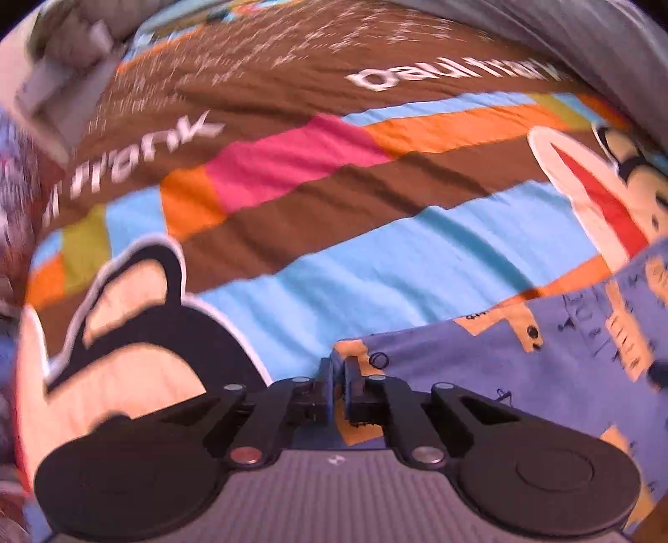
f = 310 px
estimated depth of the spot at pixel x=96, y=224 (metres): 0.237
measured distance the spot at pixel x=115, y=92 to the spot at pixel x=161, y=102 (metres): 0.275
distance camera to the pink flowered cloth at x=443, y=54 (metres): Not in the image
